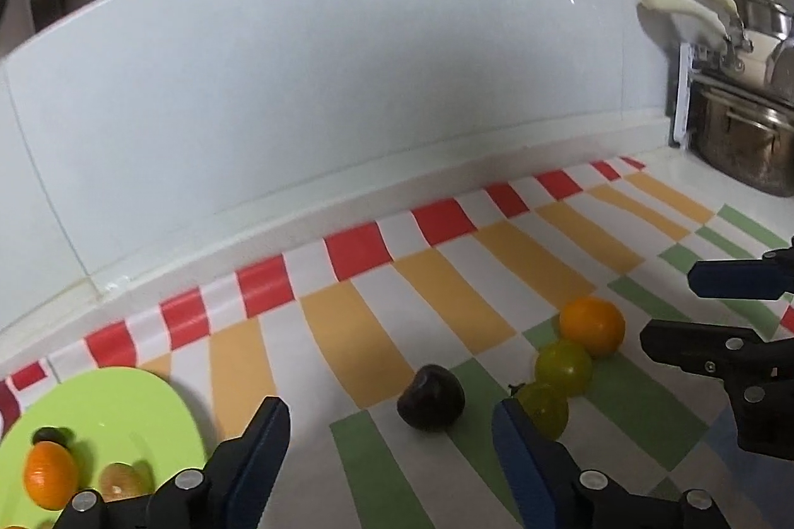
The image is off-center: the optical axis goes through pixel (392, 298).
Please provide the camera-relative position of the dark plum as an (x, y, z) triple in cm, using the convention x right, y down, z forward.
1.8, 4.0, 16.4
